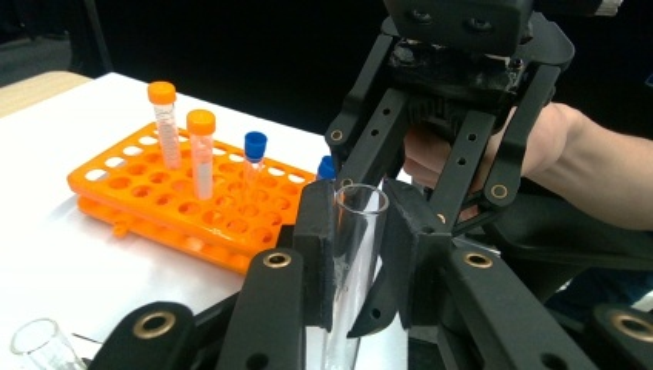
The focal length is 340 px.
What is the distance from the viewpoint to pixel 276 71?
1.158 metres

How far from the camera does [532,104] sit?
0.129m

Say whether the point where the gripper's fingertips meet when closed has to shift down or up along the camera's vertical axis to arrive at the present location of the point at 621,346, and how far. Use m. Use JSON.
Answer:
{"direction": "down", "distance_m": 0.017}

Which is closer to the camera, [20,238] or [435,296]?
[435,296]

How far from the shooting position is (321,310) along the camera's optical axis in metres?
0.083

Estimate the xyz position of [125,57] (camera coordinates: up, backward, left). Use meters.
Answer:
(0.477, -1.244, 0.754)

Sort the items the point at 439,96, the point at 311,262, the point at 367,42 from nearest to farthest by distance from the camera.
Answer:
the point at 311,262 < the point at 439,96 < the point at 367,42

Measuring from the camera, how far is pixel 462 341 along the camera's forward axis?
0.066 m

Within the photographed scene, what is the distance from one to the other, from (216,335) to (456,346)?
0.154 feet

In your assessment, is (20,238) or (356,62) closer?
(20,238)

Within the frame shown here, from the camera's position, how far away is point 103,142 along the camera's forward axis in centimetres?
39.7

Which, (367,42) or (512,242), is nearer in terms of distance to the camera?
(512,242)

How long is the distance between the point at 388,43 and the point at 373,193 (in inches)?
3.66

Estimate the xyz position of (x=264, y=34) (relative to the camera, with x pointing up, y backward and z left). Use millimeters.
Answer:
(494, -1095, 205)

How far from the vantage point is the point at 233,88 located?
48.32 inches

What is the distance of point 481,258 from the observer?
70 millimetres

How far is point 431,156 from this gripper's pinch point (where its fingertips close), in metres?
0.098

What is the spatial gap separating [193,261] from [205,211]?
0.167 feet

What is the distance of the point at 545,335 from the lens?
0.049 metres

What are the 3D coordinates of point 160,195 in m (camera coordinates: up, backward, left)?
(-0.009, -0.289, 0.144)

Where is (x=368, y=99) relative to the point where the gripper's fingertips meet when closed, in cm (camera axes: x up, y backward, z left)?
(4.7, -3.9, -1.0)

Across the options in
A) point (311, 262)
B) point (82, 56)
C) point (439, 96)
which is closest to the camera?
point (311, 262)

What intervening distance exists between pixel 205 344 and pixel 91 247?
29.3 cm

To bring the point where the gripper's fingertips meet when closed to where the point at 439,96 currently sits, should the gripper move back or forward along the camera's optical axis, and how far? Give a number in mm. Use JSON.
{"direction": "forward", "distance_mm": 31}

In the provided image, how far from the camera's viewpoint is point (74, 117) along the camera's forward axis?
0.420 m

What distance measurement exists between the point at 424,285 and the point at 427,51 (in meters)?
0.108

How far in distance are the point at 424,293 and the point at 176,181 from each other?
0.281m
